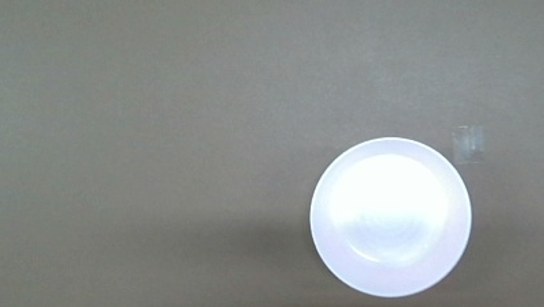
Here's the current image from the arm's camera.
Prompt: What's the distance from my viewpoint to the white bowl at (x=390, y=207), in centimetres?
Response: about 43.1 cm

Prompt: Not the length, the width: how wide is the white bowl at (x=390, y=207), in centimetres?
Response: about 12.8 cm

